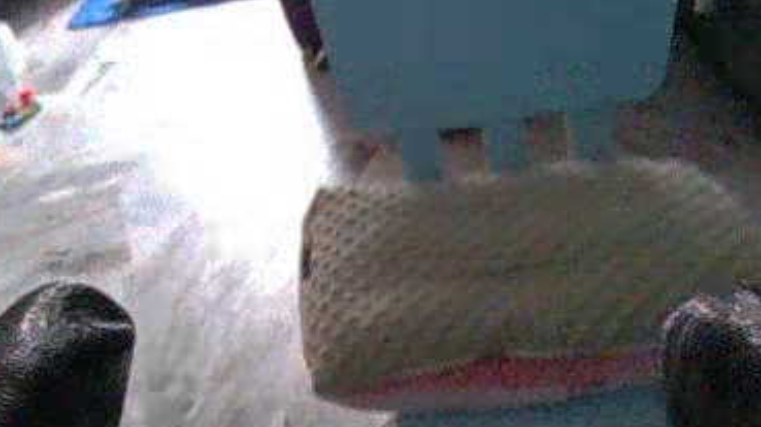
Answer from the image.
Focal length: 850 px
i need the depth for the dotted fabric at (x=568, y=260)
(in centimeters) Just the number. 76
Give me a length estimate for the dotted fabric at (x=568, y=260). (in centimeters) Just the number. 42
